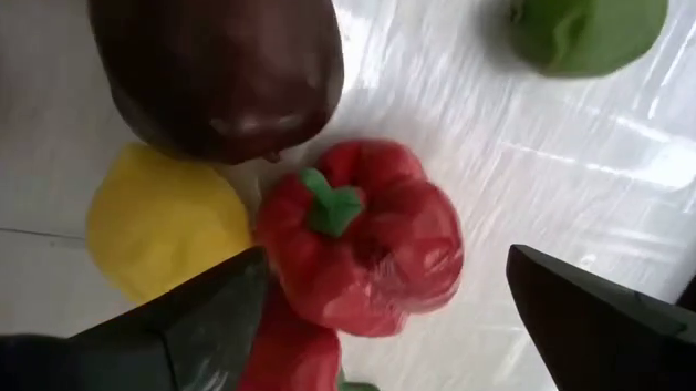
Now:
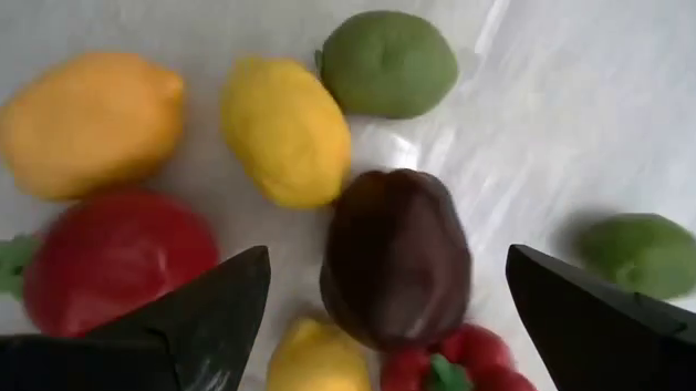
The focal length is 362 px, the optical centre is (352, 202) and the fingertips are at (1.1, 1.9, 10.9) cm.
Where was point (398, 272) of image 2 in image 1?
out of view
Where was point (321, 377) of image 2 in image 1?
[161, 206]
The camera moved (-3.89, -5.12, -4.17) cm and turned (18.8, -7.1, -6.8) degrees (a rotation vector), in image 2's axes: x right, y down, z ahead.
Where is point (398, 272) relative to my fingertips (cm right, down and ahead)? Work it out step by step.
Same point in image 1: out of view, so can't triangulate
Estimated depth ≈ 13.4 cm
Right of the camera = (x - centre x) × depth / focal length = (398 - 352) × 13.4 / 362 = 1.7 cm
Down from the camera = (y - centre y) × depth / focal length = (272 - 202) × 13.4 / 362 = 2.6 cm
Offset = (right, down, depth) - fingertips = (1.7, 2.6, 13.4) - (1.1, 1.9, 10.9) = (0.6, 0.7, 2.5) cm
Between the fingers? no
